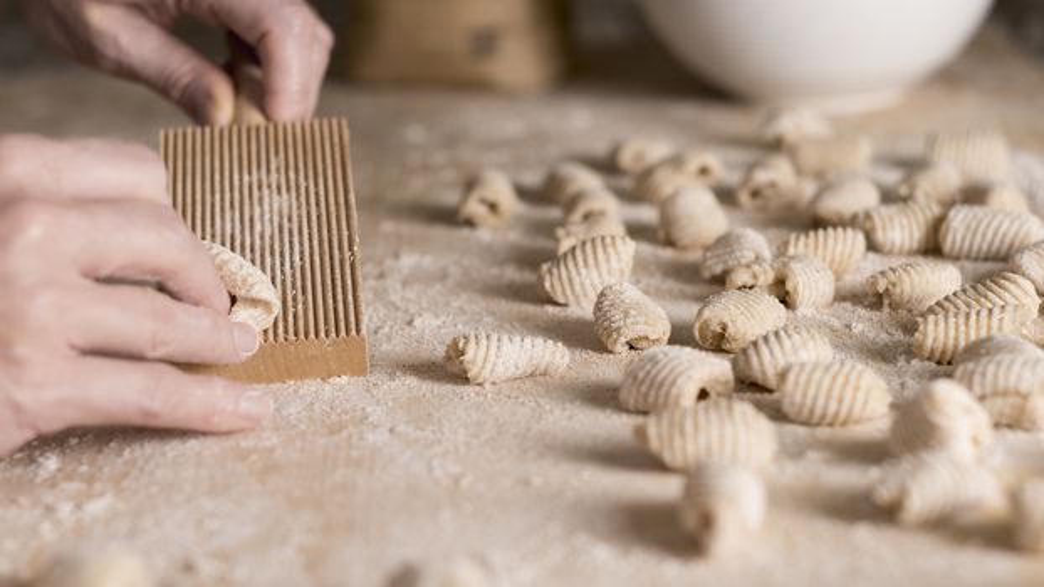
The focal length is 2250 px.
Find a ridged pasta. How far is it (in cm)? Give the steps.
Location: (710, 435)
Edge pixels: (635, 433), (774, 435)
Size in pixels = √((774 − 635)² + (435 − 433)²) = 139 px
Real size ≈ 3.5 cm
Depth = focal length × real size ÷ size in pixels = 2250 × 3.5 ÷ 139 = 56.7 cm
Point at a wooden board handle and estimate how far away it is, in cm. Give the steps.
Location: (245, 83)
Edge pixels: (234, 34), (254, 123)
Size in pixels = √((254 − 234)² + (123 − 34)²) = 91 px
Real size ≈ 2.9 cm
Depth = focal length × real size ÷ size in pixels = 2250 × 2.9 ÷ 91 = 71.7 cm
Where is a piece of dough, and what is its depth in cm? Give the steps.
Location: (245, 289)
Edge pixels: (210, 242), (271, 326)
Size in pixels = √((271 − 210)² + (326 − 242)²) = 104 px
Real size ≈ 2.8 cm
Depth = focal length × real size ÷ size in pixels = 2250 × 2.8 ÷ 104 = 60.6 cm
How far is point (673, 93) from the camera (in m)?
0.894
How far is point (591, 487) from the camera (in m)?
0.557
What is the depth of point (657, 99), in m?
0.888
